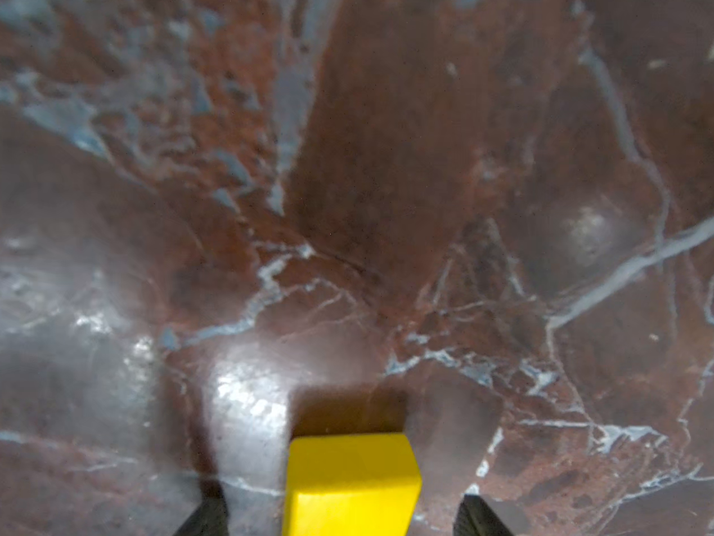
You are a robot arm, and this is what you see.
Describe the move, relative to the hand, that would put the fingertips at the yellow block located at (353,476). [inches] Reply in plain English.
To get to the yellow block located at (353,476): 0.1 inches to the right, 0.8 inches up and 0.2 inches back.
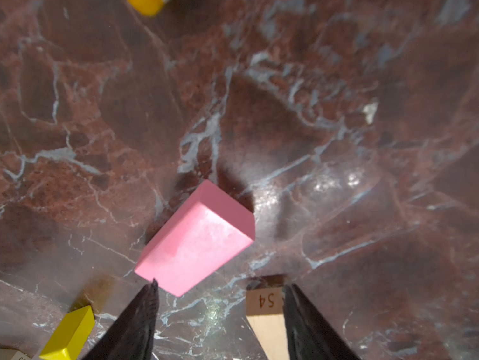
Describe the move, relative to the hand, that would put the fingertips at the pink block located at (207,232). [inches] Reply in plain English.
To get to the pink block located at (207,232): 0.2 inches to the left, 1.1 inches up and 0.2 inches forward.
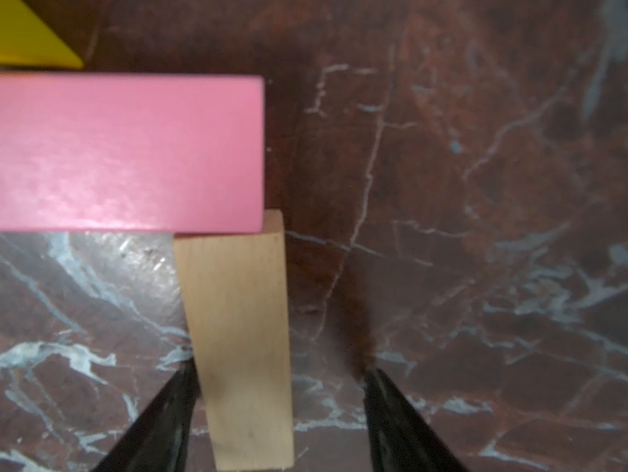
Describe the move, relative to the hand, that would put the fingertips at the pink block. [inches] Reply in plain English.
To get to the pink block: 1.6 inches to the left, 2.9 inches up and 0.3 inches back.
